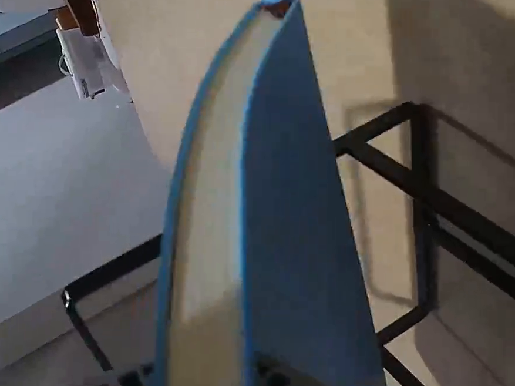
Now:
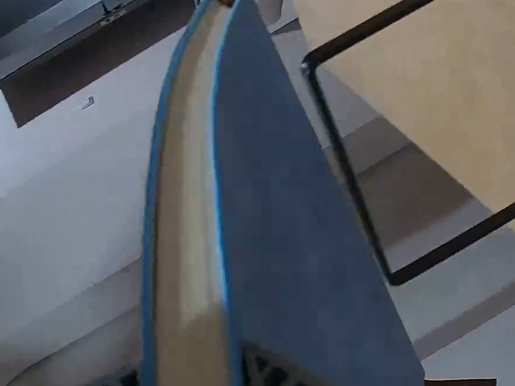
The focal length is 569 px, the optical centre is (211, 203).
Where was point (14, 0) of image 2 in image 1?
out of view
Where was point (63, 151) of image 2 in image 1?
out of view
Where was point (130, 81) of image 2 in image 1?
out of view
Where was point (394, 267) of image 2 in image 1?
hidden
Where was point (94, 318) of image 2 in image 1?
out of view
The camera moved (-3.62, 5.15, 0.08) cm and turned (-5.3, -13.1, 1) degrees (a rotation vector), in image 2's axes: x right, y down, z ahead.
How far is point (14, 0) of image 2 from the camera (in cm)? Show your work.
Same point in image 1: out of view, so can't triangulate
Depth by eye ≈ 541.1 cm
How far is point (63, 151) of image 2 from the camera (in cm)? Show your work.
Same point in image 1: out of view, so can't triangulate
Depth by eye ≈ 300.9 cm
